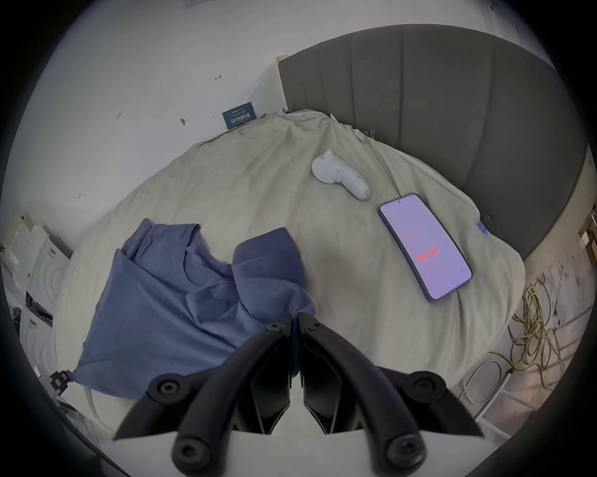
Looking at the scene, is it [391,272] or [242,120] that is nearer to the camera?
[391,272]

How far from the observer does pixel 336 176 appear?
0.979ft

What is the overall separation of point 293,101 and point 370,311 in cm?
88.4

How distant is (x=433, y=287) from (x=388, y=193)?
0.169 meters

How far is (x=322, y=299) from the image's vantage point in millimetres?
197

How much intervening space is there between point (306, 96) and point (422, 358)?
0.795 m

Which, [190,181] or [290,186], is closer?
[290,186]

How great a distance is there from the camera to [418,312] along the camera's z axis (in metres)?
0.161

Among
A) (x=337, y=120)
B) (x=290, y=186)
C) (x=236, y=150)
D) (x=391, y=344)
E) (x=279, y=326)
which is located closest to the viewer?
(x=279, y=326)

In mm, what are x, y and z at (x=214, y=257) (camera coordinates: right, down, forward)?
(-134, 30, 258)

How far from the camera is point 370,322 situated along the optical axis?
0.556 ft

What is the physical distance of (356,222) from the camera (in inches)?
9.91

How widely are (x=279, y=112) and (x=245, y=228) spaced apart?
65.9 centimetres

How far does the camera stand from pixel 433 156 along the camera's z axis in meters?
0.227

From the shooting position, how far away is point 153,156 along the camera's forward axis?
739 millimetres

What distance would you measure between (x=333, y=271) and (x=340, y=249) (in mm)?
33

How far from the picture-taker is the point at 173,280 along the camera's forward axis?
24.5cm

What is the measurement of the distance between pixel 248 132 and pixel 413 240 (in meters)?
0.707

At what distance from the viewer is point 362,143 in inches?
13.48

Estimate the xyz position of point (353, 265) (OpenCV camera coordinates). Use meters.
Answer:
(0.069, 0.033, 0.214)

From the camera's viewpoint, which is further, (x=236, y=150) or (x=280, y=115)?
(x=280, y=115)

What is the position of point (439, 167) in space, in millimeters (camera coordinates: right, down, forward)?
(243, -123, 225)

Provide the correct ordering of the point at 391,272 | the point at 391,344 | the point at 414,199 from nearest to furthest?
the point at 391,344 < the point at 391,272 < the point at 414,199
